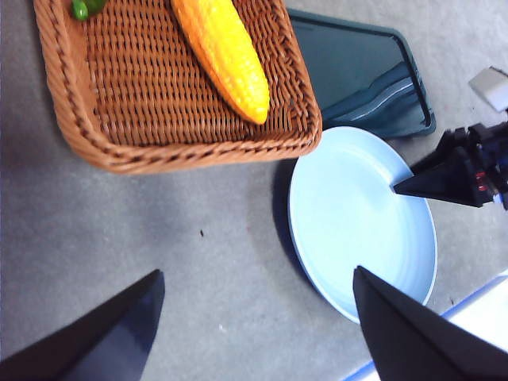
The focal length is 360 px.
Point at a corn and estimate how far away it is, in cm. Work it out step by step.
Location: (221, 51)
Opposite edges: (203, 68), (252, 44)
Size in pixels = sqrt((252 - 203)^2 + (68 - 44)^2) = 55 px
Actual size ≈ 4.5 cm
Depth = focal length * actual size / size in pixels = 360 * 4.5 / 55 = 29.5 cm
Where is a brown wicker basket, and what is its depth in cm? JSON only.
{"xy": [119, 151], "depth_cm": 20.8}
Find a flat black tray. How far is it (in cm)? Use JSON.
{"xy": [356, 71], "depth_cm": 46.4}
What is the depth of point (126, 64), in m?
0.288
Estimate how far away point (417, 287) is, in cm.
38.6
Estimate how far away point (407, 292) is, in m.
0.382
